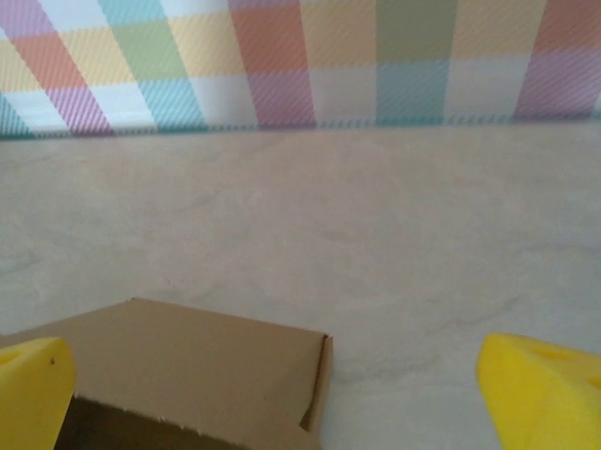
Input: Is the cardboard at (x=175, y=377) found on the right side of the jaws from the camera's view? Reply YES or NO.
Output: NO.
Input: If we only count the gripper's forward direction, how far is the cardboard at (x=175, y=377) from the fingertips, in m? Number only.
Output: 0.088
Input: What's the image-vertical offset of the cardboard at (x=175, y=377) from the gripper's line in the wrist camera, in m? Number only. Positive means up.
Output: -0.110
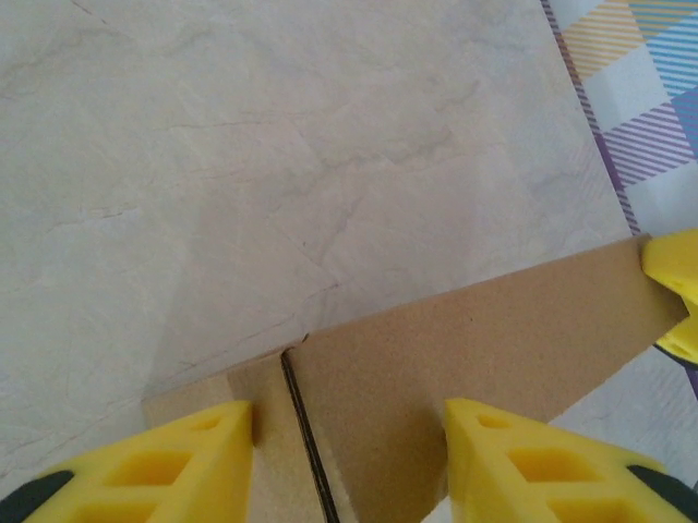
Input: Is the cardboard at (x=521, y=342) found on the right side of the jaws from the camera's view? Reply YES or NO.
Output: YES.
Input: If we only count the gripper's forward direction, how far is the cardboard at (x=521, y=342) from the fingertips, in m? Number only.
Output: 0.027
